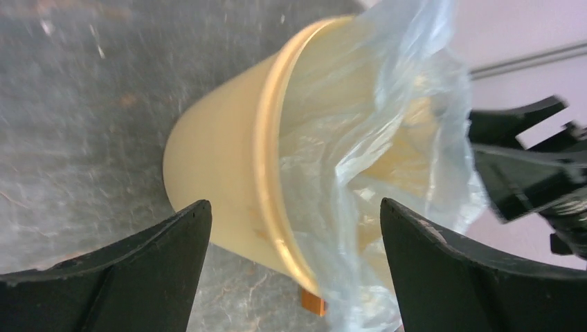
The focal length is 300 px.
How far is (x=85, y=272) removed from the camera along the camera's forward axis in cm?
6.3

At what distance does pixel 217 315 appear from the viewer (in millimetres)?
413

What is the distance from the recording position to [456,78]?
26.2 centimetres

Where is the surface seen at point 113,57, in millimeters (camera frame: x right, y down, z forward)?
(-214, -128, 343)

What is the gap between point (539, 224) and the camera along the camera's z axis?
727mm

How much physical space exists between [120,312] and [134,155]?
323 millimetres

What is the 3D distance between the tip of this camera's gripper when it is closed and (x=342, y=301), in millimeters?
87

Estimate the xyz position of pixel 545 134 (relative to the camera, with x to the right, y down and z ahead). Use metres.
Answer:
(0.262, -0.035, 0.313)

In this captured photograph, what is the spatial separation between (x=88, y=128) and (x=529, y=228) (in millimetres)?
928

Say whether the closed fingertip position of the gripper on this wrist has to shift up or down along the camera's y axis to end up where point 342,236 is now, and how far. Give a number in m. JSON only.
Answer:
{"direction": "down", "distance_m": 0.029}

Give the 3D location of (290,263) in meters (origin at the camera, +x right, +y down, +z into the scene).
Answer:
(-0.005, 0.057, 0.177)

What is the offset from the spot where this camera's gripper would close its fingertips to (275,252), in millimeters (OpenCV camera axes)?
(-12, 33, 31)

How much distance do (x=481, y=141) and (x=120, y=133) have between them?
409mm

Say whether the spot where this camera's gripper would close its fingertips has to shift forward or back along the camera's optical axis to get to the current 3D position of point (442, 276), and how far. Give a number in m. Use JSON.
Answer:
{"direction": "back", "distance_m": 0.066}

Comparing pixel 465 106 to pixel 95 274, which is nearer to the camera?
pixel 95 274

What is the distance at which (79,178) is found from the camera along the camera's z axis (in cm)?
31.7

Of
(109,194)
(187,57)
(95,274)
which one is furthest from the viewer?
(187,57)

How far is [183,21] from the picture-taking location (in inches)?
15.71

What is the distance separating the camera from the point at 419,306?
100 mm

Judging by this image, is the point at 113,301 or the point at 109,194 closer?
the point at 113,301

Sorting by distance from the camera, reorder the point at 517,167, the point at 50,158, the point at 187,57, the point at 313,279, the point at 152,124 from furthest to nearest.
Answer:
the point at 187,57
the point at 152,124
the point at 50,158
the point at 517,167
the point at 313,279

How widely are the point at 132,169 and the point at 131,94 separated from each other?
9.0 cm

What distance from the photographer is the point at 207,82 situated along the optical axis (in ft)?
1.370

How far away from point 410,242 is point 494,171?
0.195 meters

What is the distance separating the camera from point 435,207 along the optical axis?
266 mm
